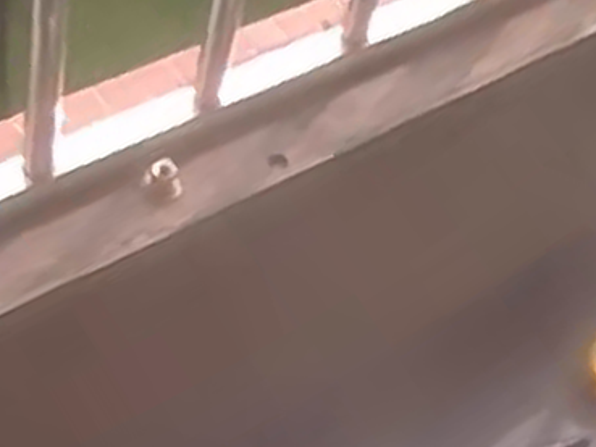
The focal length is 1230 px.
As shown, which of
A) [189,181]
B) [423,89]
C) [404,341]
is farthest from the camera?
[404,341]

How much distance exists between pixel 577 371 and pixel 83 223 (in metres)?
0.504

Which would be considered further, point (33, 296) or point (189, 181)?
point (189, 181)

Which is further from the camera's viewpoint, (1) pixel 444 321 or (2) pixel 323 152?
(1) pixel 444 321

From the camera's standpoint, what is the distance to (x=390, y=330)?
1.004m

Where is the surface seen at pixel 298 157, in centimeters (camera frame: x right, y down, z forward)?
(0.0, -3.9, 71.9)

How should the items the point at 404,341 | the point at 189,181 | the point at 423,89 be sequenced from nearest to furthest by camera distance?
1. the point at 189,181
2. the point at 423,89
3. the point at 404,341

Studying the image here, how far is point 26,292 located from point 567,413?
0.525 m

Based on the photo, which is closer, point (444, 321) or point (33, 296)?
point (33, 296)

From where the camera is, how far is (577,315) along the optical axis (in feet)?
3.390

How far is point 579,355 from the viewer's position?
1.018m

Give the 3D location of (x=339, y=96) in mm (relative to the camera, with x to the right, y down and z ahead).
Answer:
(26, -80, 766)

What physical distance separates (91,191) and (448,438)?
416 millimetres

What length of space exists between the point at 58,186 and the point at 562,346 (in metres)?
0.509

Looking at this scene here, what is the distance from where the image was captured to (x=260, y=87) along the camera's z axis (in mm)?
748

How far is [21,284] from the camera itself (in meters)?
0.630

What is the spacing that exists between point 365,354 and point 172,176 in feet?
1.168

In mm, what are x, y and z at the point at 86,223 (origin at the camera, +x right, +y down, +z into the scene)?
(-115, 0, 666)

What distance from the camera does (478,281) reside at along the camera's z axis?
1.028 metres

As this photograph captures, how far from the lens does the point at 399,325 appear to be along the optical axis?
1.008m

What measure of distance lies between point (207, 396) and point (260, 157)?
263 millimetres

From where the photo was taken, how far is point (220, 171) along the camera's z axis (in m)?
0.713

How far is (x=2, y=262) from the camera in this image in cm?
63.6
